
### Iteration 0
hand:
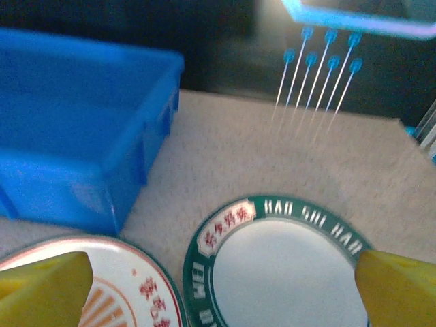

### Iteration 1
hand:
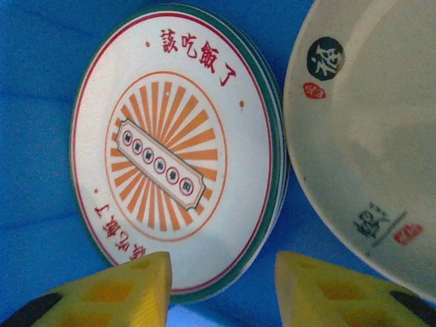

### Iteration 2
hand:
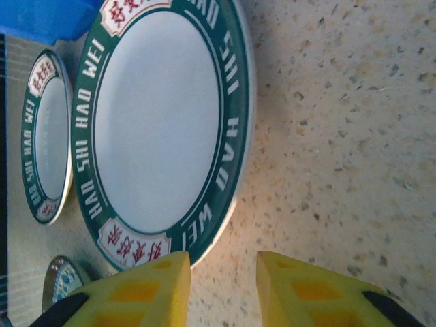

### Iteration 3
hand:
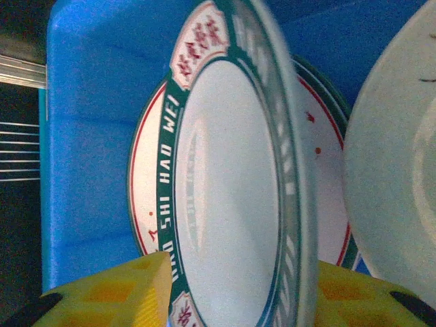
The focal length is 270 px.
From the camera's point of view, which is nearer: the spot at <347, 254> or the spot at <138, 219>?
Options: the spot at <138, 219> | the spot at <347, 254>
the spot at <347, 254>
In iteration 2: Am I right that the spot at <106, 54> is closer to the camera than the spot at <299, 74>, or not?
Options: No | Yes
No
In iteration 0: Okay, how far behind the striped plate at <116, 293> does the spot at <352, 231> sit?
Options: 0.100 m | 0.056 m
0.056 m
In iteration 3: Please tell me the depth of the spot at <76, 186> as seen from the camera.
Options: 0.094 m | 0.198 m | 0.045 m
0.198 m
